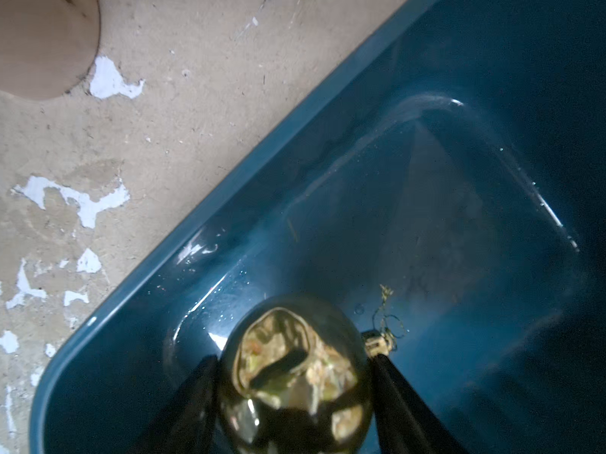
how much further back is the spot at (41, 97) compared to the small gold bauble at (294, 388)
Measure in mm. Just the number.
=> 59
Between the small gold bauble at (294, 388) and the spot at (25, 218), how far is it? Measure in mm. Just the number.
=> 183
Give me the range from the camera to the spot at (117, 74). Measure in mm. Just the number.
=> 136
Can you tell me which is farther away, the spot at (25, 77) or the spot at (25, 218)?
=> spot at (25, 218)
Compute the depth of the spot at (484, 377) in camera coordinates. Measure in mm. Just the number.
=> 141
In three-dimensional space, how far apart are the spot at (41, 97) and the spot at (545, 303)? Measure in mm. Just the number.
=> 291
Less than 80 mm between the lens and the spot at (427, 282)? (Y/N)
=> N
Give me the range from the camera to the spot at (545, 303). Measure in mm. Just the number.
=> 140
